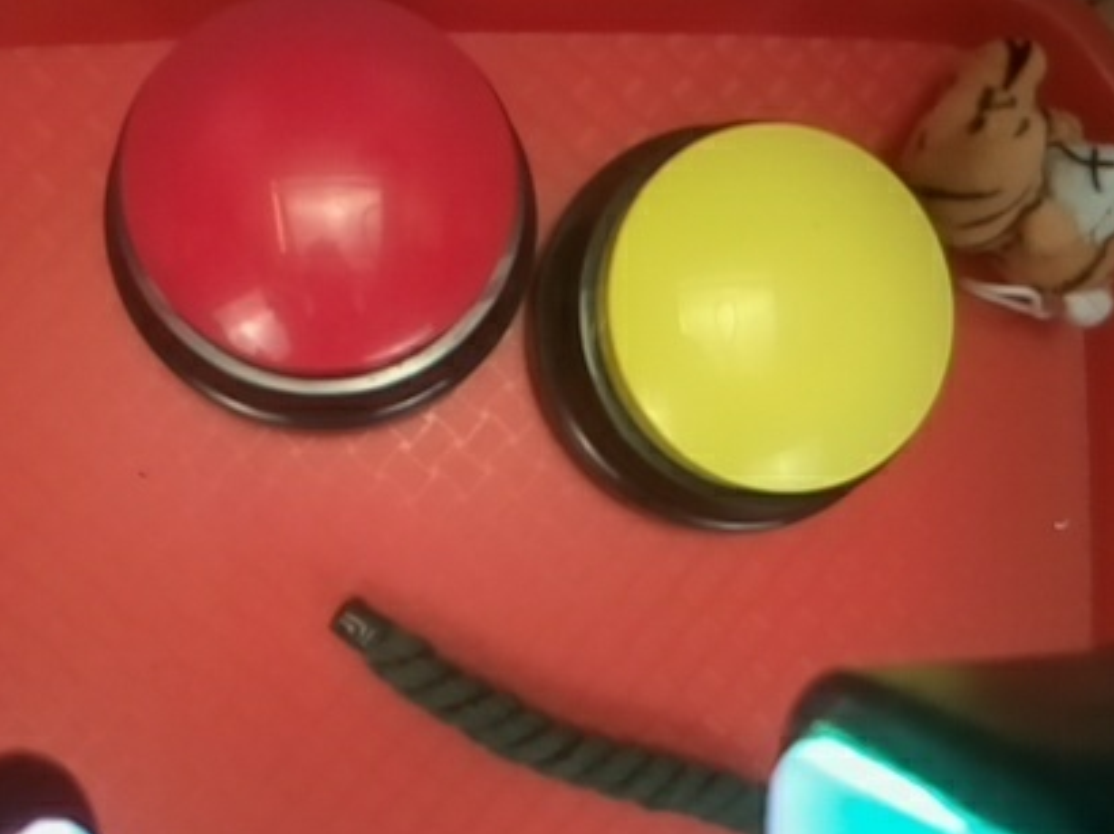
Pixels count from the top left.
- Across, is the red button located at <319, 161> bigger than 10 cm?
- no
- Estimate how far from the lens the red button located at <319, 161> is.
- 6.0 in or so.
